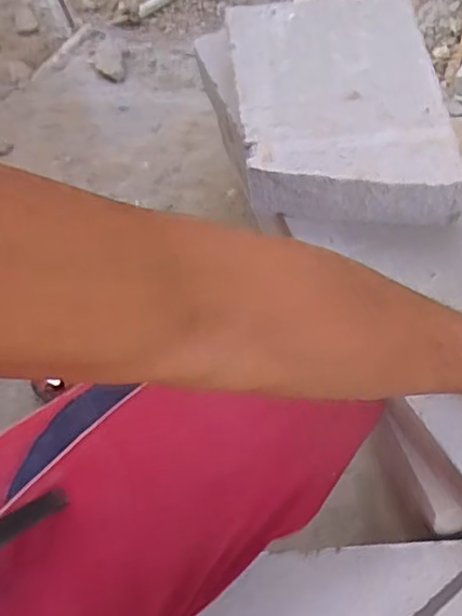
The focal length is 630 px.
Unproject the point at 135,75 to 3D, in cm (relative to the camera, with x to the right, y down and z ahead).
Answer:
(-14.8, -38.5, 104.4)

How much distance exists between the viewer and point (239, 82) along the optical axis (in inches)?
23.18

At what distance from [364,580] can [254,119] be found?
1.352ft

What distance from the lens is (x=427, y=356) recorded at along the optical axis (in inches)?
14.38

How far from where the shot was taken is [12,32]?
1.026m

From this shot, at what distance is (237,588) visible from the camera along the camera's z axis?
533mm

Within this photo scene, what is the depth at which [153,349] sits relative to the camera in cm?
28.1

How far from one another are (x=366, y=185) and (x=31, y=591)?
39.1 centimetres

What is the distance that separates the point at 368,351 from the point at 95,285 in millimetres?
163

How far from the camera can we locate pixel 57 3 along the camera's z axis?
108.5 centimetres

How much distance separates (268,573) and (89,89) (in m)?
0.785

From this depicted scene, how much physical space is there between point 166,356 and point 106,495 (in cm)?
19.9

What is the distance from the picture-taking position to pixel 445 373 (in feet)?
1.231

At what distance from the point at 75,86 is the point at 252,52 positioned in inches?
19.75

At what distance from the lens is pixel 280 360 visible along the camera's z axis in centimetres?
32.4

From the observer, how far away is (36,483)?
1.464 ft

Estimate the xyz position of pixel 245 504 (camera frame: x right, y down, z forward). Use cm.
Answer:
(1.4, 13.7, 46.0)

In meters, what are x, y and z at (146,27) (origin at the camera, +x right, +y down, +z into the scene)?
(-0.135, -0.475, 1.063)
